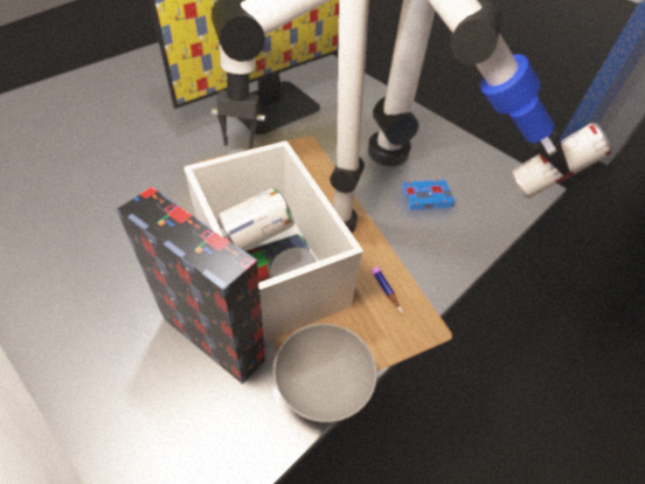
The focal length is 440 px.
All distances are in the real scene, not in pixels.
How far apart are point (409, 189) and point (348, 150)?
0.288 metres

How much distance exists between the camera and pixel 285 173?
2.986 ft

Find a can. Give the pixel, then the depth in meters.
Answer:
[575,156], 0.656 meters

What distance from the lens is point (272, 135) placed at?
3.803ft

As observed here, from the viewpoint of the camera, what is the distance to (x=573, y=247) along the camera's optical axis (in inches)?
78.81

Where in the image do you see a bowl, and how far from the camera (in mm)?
(325, 372), 747 mm

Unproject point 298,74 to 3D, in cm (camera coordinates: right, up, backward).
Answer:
(-7.2, 50.6, -135.6)

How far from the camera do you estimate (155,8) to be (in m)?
0.874

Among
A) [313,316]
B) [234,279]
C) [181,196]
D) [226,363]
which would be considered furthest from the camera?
[181,196]

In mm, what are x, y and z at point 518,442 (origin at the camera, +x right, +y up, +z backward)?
(642, -658, -1430)

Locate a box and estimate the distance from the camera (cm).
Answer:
[428, 194], 102.2 cm

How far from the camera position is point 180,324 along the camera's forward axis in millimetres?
742

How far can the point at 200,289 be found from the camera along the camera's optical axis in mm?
564

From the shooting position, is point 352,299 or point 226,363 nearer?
point 226,363

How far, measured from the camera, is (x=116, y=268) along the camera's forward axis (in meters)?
0.862

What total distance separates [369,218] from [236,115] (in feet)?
1.165

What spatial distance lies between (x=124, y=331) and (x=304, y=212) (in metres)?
0.392

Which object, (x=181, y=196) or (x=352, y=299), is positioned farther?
(x=181, y=196)

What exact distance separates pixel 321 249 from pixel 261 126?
18.32 inches

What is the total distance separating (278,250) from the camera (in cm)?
82.7
